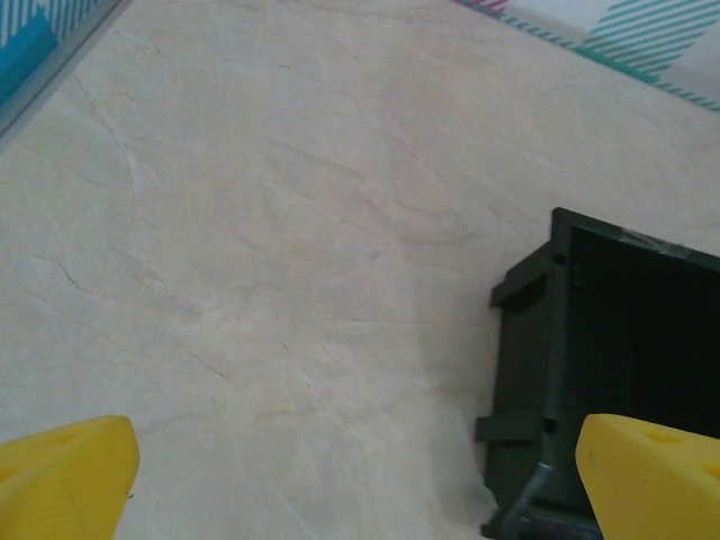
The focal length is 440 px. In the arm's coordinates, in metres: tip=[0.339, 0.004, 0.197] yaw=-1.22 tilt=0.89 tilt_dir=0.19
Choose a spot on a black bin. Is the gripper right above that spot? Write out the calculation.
Black bin: pixel (611, 308)
Where the gripper would land: (293, 457)
Error right in the image ≈ 0.227 m
Error up in the image ≈ 0.100 m
Image right, in the arm's axes = (cos(yaw), sin(yaw)) = (cos(-1.22), sin(-1.22)) = (0.344, -0.939)
Image up, in the arm's axes = (-sin(yaw), cos(yaw)) = (0.939, 0.344)
Move = error right × image right + error up × image up = 0.227 × (0.344, -0.939) + 0.100 × (0.939, 0.344) = (0.172, -0.179) m
Goal = tip + move = (0.339, 0.004) + (0.172, -0.179) = (0.511, -0.175) m
Length of the move = √(0.172² + (-0.179)²) = 0.248 m
Lined up (within 0.02 m)? 0.248 ≥ 0.02, so no
